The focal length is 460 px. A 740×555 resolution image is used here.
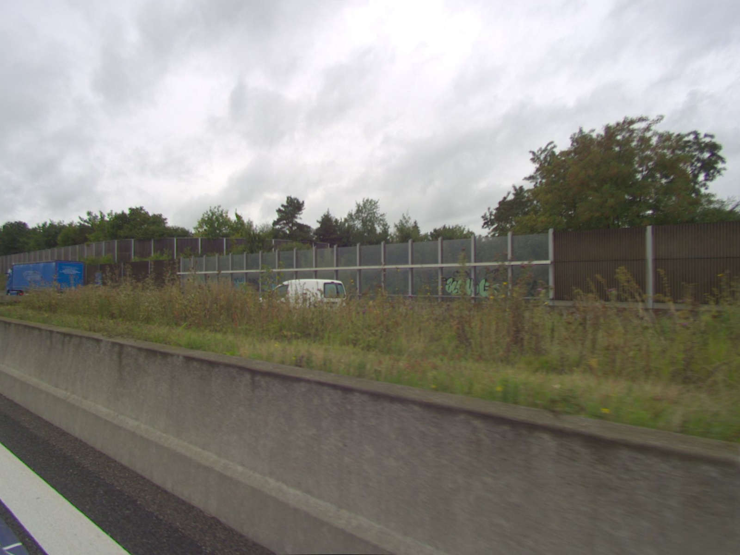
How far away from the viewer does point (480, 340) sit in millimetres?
4359

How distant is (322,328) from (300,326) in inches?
12.4

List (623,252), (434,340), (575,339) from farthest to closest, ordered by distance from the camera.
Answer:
(623,252) > (434,340) > (575,339)

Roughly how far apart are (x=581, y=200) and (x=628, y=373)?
96.7 ft

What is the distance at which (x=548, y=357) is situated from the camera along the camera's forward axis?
376cm

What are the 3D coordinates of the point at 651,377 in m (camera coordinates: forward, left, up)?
(3.13, -1.82, -0.63)

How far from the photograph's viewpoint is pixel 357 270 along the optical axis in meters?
29.7

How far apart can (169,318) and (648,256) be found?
2002cm

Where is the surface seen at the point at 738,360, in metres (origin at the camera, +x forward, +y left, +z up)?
(3.03, -2.29, -0.50)

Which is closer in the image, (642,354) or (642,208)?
(642,354)

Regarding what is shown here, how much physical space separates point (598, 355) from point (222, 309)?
18.9ft

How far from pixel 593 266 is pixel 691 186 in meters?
11.2

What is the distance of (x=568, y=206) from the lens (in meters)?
31.2

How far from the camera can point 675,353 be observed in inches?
154

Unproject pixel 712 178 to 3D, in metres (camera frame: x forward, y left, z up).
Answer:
(38.68, -27.19, 7.69)

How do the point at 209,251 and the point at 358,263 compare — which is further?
the point at 209,251

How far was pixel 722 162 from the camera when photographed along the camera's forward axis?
38.7 m

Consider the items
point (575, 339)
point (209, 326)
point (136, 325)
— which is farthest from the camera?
point (136, 325)

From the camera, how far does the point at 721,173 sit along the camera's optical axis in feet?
124

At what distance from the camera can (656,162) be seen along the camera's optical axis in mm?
27078

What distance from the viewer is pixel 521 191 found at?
42.9 meters

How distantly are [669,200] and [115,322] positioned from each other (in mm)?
28322

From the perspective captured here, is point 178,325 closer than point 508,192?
Yes
